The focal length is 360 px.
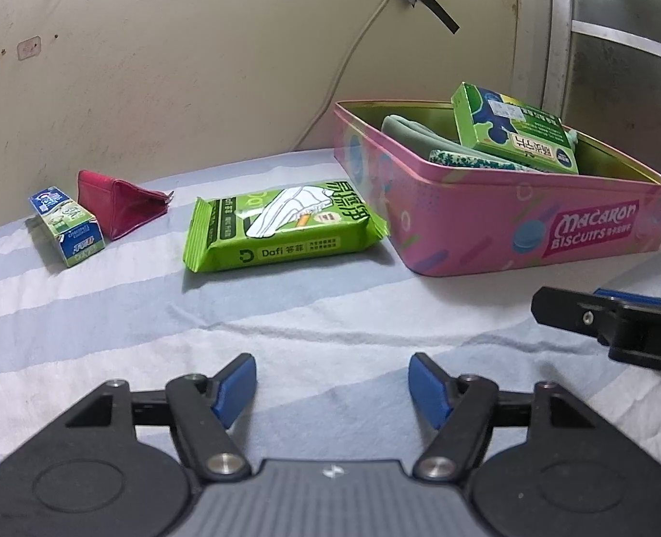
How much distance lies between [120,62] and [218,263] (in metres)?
0.315

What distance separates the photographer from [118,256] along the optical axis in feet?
0.845

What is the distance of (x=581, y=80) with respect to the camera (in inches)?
18.31

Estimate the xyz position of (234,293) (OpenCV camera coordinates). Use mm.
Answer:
(-60, 15, 219)

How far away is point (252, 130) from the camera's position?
1.457ft

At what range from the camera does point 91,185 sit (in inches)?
11.38

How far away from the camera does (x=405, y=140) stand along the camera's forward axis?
289mm

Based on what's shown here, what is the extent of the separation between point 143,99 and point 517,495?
0.477 meters

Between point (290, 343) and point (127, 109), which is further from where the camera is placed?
point (127, 109)

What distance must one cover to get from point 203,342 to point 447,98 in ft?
1.774

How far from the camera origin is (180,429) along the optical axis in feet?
0.242

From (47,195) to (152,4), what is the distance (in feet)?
0.848

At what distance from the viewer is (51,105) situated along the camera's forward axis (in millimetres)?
306

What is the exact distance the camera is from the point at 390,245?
261 millimetres

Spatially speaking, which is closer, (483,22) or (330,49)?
(330,49)

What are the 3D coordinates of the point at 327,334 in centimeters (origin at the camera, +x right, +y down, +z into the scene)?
(-0.2, 3.5, 19.0)

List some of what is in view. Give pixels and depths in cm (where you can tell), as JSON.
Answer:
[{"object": "pale electrical cable", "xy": [339, 71]}, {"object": "scuffed cream-painted wall", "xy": [171, 64], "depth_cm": 35.3}, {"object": "soft blue-and-white striped fabric sheet", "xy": [99, 300], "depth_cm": 21.2}]

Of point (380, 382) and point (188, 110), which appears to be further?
point (188, 110)
